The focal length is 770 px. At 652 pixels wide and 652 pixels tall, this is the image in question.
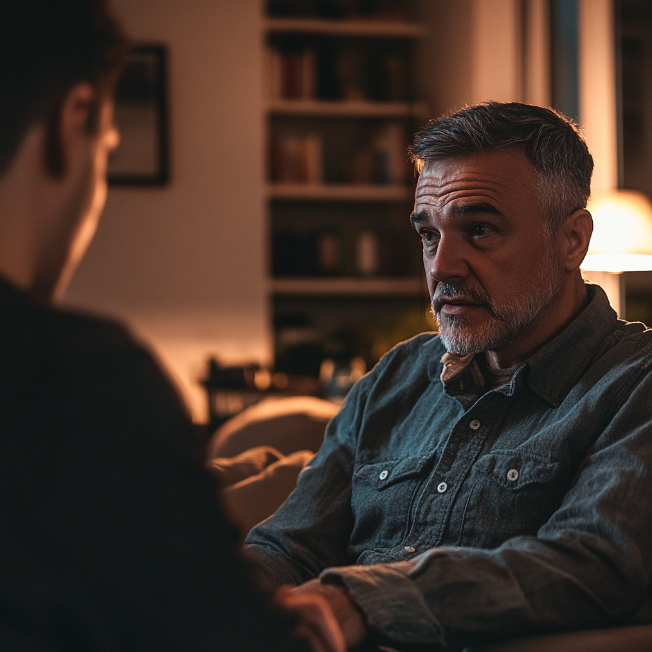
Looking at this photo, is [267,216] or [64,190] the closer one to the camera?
[64,190]

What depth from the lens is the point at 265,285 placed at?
404cm

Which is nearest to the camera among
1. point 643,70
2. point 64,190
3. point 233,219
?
point 64,190

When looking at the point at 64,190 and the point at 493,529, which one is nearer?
the point at 64,190

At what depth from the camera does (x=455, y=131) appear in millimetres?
1231

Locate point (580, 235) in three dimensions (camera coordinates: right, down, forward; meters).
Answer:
(0.42, -0.15, 1.25)

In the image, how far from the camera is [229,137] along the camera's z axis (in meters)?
4.03

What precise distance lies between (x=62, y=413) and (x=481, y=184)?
884mm

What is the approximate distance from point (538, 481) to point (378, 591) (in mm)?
295

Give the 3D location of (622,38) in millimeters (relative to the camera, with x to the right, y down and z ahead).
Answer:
(1131, -1096, 2917)

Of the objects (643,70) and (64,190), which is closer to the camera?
(64,190)

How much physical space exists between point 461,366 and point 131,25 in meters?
3.40

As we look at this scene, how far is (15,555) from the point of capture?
1.54 ft

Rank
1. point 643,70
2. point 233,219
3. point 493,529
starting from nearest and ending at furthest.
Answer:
point 493,529, point 643,70, point 233,219

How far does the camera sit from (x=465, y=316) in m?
1.24

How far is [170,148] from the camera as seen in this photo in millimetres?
4003

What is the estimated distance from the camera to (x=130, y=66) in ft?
12.9

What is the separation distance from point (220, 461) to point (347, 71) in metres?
3.33

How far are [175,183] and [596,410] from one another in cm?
329

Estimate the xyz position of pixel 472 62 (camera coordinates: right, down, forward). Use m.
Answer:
(0.66, -1.19, 3.47)

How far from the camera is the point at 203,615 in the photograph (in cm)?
48

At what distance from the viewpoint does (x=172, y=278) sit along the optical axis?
397 cm

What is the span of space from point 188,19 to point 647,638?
383 cm
